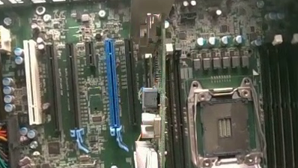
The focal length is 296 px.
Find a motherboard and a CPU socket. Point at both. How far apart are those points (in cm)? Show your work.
Motherboard: pixel (81, 74), depth: about 31.2 cm
CPU socket: pixel (224, 127), depth: about 31.5 cm
Difference across the image: about 16.1 cm
Depth difference = 31.5 - 31.2 = 0.3 cm
Straight-line distance = sqrt(difference across the image^2 + depth difference^2) = sqrt(16.1^2 + 0.3^2) = 16.1 cm
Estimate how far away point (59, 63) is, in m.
0.31
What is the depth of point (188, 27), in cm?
31.4
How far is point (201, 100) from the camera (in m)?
0.31
